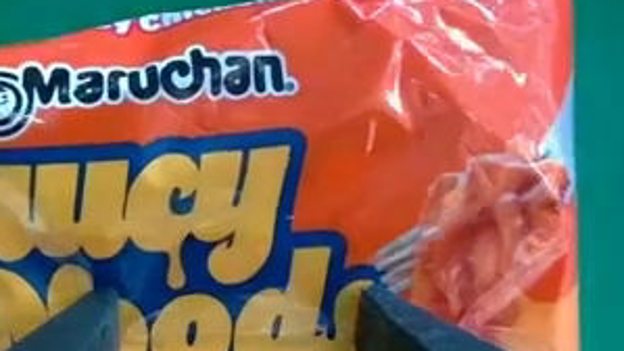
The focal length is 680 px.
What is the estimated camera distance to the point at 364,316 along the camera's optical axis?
0.105 metres

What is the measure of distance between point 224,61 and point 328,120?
0.057ft

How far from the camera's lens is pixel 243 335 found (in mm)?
101

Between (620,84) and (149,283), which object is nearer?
(149,283)

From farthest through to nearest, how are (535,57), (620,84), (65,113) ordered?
1. (620,84)
2. (535,57)
3. (65,113)

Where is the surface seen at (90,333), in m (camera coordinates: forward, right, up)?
(0.084, -0.029, -0.020)

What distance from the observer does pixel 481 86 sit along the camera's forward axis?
110 mm

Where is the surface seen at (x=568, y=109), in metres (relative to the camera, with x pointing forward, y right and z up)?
(0.117, 0.040, 0.010)

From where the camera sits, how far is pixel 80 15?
0.465 ft

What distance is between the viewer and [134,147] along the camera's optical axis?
9.6 cm

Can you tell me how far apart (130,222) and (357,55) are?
42mm

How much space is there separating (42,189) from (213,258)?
0.089 ft

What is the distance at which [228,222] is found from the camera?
0.100 meters

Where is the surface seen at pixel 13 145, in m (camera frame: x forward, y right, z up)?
(0.093, -0.043, 0.005)

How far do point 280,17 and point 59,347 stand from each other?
57 mm

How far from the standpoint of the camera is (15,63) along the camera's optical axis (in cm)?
9.4

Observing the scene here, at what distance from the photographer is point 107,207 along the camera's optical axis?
0.096 meters

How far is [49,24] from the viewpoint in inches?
5.51

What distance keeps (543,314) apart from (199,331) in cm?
5.3

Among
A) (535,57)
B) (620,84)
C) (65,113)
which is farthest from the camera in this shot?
(620,84)

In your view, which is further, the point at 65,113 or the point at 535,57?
the point at 535,57
